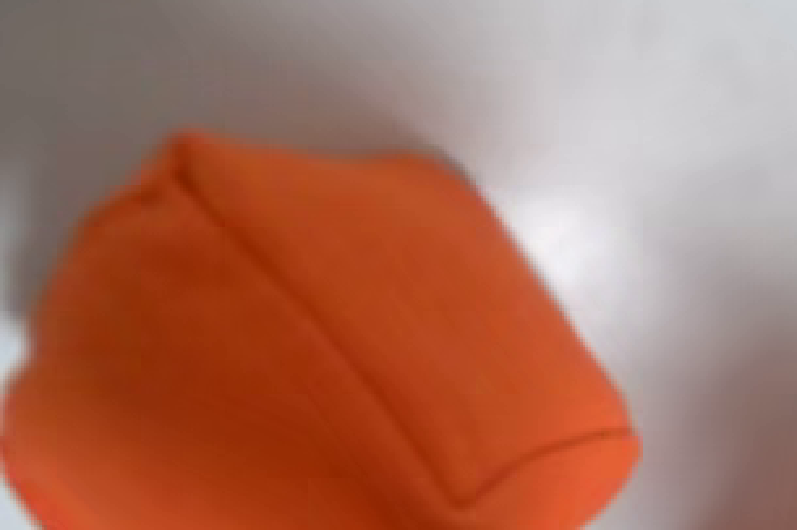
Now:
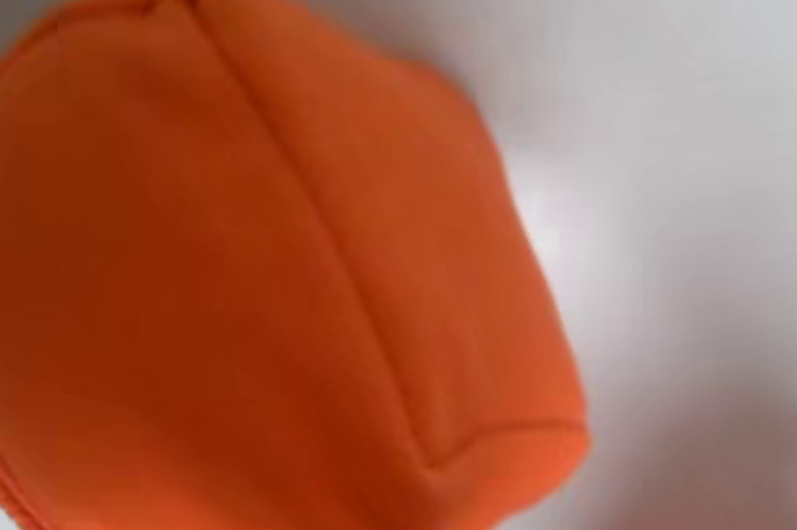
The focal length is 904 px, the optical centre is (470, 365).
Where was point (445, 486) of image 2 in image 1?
[482, 520]
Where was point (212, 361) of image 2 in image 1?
[262, 464]
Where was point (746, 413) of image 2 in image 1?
out of view
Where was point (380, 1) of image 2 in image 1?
[355, 108]
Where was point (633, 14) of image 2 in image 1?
[580, 47]
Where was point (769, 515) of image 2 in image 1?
out of view
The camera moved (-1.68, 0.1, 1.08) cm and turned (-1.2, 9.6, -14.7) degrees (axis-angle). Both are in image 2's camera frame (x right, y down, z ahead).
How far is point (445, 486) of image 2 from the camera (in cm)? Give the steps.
Match in image 1: (482, 520)
Lens distortion: small
Corrected for the turn = (482, 520) rotated by (1.2, -9.6, 14.7) degrees = (293, 481)
Disparity in x = 293 - 445 = -152 px
Pixels from centre = 293 - 470 = -177 px
Depth = (focal length · move right - pixels from centre · move ahead) / disparity = (904 · (-1.68) - (-177) · 1.08) / (-152) = (-1518.72 - (-191.16)) / (-152) = -1327.56 / (-152) = 8.7 cm
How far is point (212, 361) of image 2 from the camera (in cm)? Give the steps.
Match in image 1: (262, 464)
Lens distortion: small
Corrected for the turn = (262, 464) rotated by (1.2, -9.6, 14.7) degrees = (79, 371)
Disparity in x = 79 - 212 = -133 px
Pixels from centre = 79 - 470 = -391 px
Depth = (focal length · move right - pixels from centre · move ahead) / disparity = (904 · (-1.68) - (-391) · 1.08) / (-133) = (-1518.72 - (-422.28)) / (-133) = -1096.44 / (-133) = 8.2 cm
